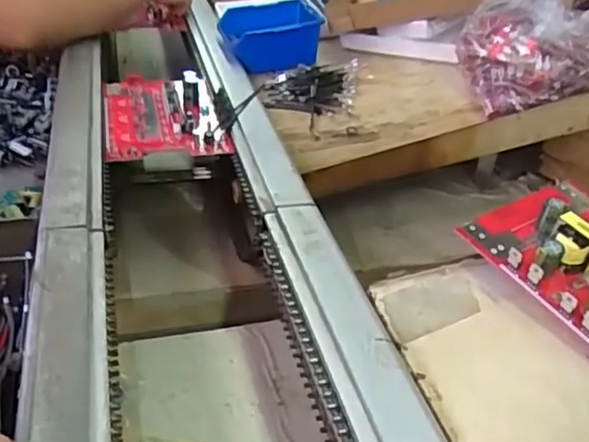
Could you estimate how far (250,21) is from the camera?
33.65 inches

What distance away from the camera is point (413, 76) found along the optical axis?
2.741 ft

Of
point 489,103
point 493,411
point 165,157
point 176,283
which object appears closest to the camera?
point 493,411

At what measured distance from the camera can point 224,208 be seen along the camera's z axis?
0.718 m

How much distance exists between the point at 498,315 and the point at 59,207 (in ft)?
1.169

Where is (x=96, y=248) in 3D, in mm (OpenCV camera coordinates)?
(-157, 22, 491)

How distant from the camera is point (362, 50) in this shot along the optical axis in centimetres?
89.6

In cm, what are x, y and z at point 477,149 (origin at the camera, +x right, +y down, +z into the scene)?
(19.9, -7.8, 68.1)

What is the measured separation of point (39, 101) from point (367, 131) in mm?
416

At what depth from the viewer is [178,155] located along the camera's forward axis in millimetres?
793

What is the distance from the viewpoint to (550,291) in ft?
1.422

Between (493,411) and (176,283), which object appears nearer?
(493,411)

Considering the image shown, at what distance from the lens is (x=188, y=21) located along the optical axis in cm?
100.4

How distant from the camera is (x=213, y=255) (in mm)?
675

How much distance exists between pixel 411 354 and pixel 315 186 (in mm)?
282

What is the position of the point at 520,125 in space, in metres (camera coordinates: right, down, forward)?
(0.243, -0.103, 0.674)

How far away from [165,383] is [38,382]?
0.159 meters

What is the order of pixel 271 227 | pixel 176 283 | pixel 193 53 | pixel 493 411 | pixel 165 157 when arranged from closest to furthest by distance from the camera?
pixel 493 411, pixel 271 227, pixel 176 283, pixel 165 157, pixel 193 53

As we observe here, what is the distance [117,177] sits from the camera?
74.3 centimetres

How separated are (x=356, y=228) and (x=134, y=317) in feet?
0.915

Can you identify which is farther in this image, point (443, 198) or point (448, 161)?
point (443, 198)

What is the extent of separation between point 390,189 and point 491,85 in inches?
6.50

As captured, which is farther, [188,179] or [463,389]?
[188,179]
